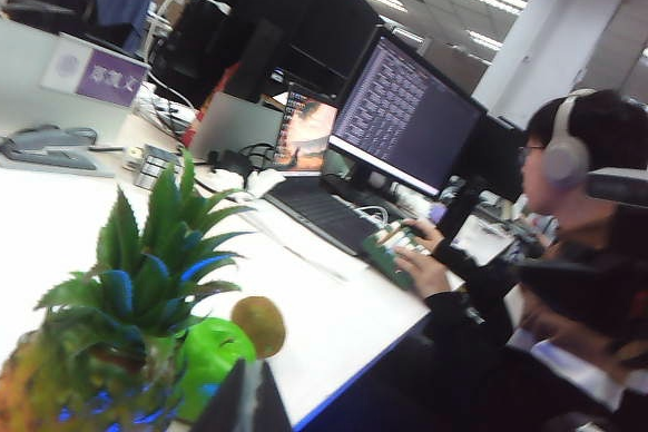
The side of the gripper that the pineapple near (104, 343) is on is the left.
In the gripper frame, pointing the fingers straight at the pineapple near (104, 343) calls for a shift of 3.6 in left and 4.9 in down.
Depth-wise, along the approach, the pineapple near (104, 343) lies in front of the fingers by 4.6 in.
